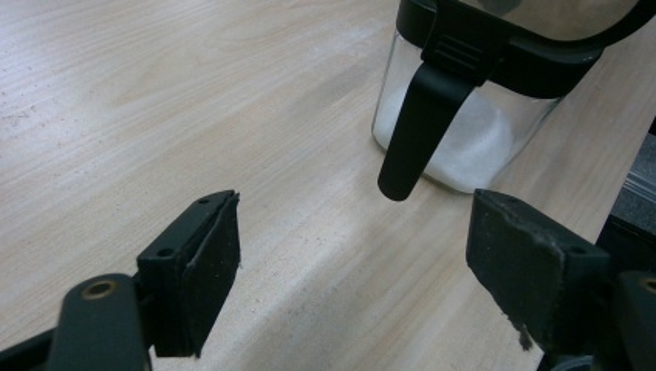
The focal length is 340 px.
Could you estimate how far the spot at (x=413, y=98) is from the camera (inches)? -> 4.6 in
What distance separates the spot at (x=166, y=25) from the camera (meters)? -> 0.240 m
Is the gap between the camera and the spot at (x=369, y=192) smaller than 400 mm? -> yep
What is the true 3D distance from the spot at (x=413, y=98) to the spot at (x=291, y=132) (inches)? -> 3.5 in
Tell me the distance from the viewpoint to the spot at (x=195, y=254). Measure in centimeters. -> 7.2 cm
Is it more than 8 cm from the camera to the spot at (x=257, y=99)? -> yep
